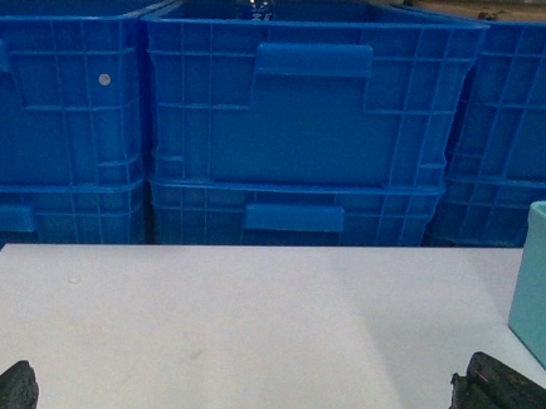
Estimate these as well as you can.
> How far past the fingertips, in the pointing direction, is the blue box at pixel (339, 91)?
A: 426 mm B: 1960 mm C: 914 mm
A
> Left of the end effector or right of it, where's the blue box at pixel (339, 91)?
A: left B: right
B
